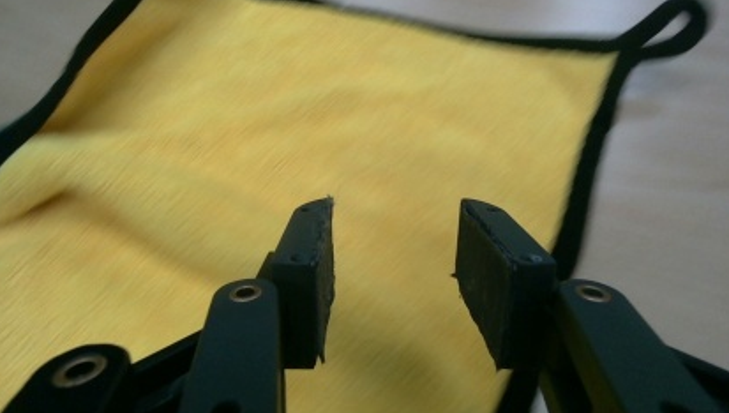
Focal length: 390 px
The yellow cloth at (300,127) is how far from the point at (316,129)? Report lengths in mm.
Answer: 9 millimetres
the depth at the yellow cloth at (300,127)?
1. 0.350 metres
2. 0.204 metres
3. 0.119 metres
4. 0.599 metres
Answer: 2.
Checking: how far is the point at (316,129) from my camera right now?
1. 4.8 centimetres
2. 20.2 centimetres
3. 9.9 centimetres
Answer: 2.
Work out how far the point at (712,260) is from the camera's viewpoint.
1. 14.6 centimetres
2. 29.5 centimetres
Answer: 1.
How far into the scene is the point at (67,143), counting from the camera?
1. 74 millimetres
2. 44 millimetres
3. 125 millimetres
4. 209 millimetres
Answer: 4.
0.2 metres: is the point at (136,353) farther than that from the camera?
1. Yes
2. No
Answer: 2.
